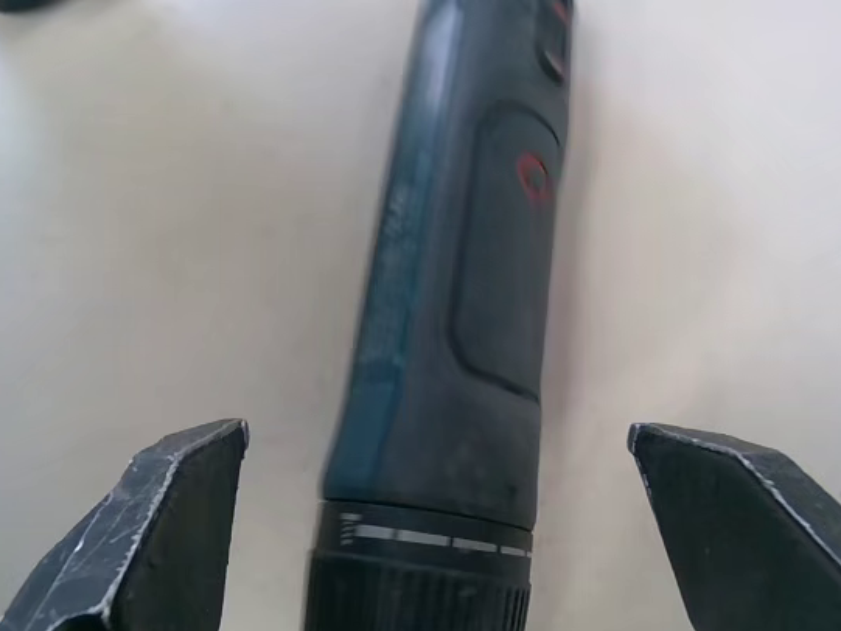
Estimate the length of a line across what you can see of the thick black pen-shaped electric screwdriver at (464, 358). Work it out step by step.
Actual span ≈ 3.1 cm
Edge pixels: (355, 349), (539, 365)
Span in the image = sqrt((539 - 355)^2 + (365 - 349)^2) = 185 px
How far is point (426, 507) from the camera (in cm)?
8.8
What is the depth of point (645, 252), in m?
0.14
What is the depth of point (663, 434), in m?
0.10
